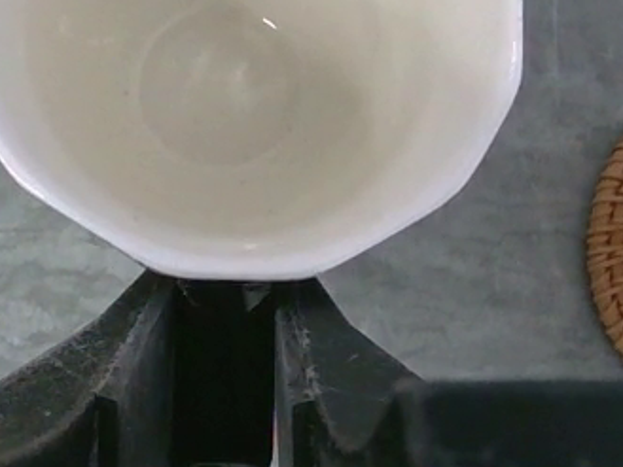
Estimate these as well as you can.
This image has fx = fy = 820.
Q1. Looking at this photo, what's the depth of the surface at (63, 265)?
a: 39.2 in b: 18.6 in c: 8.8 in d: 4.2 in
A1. c: 8.8 in

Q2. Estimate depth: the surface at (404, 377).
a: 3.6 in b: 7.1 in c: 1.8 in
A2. a: 3.6 in

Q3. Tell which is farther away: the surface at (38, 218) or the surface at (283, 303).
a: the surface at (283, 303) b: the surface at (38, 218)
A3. b: the surface at (38, 218)

